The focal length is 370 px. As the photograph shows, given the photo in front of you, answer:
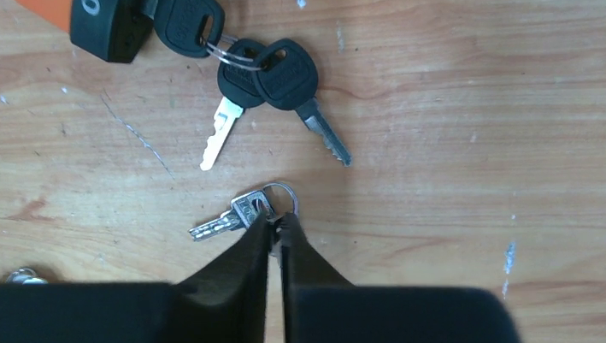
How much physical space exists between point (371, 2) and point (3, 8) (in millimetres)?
143

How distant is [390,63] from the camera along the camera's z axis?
5.37 inches

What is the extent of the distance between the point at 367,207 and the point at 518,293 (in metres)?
0.076

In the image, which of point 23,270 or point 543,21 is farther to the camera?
point 23,270

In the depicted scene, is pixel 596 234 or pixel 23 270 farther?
pixel 23 270

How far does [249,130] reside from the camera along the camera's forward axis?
0.486ft

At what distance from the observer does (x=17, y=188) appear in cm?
16.5

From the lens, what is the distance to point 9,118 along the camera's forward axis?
6.11 inches

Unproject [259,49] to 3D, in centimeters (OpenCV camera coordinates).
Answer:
(-1.6, -4.4, 13.3)

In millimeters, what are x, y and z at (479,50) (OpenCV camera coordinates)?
(63, -43, 133)

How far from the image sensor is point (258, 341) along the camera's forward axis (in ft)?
0.249

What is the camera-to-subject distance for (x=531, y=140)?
0.460 ft

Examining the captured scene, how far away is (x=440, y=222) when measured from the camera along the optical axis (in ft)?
0.502

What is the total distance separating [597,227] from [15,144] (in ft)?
0.814

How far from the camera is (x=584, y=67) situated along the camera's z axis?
13.1cm

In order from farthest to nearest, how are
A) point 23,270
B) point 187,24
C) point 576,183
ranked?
1. point 23,270
2. point 576,183
3. point 187,24

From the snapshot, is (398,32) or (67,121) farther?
(67,121)

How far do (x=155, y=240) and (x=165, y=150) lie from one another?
4.4cm

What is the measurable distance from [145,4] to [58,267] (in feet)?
0.442

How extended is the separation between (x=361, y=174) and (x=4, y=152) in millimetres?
159

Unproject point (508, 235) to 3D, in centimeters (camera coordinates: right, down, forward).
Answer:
(8.4, 2.6, 15.2)

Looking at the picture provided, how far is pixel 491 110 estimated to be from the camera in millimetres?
138

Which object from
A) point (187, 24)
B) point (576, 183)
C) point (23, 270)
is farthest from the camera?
point (23, 270)
